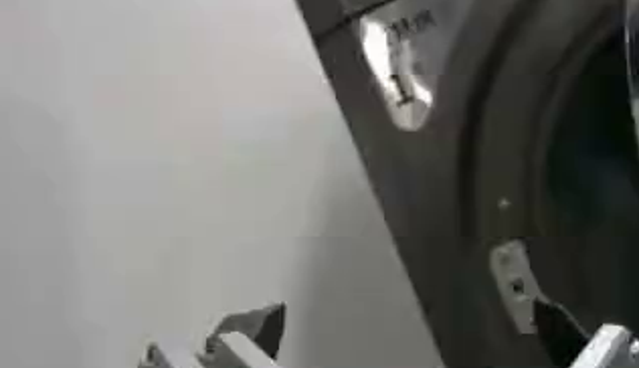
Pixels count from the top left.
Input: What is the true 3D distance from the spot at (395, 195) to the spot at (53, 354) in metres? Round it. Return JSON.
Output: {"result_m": 1.1}
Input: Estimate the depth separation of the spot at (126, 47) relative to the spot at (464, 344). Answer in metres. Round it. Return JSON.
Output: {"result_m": 0.9}
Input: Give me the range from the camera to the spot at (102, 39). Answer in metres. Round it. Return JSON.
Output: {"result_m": 1.5}
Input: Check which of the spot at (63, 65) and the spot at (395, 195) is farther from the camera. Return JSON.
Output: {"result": "spot at (63, 65)"}
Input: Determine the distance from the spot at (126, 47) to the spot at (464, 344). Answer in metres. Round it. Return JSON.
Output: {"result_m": 1.2}
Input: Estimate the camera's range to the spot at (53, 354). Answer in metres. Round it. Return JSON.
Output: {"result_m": 1.5}
